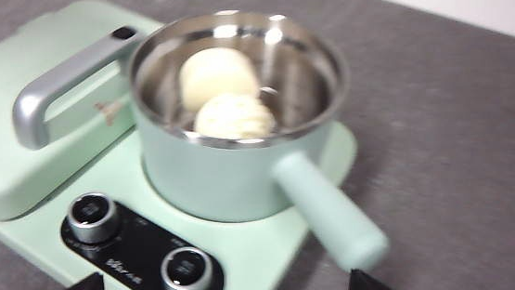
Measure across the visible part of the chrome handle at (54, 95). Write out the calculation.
Actual size ≈ 12.5 cm
Edge pixels: (17, 135), (118, 27)
Size in the image = sqrt((118 - 17)^2 + (135 - 27)^2) = 148 px
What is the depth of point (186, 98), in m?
0.336
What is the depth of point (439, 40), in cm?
60.5
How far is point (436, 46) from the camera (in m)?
0.594
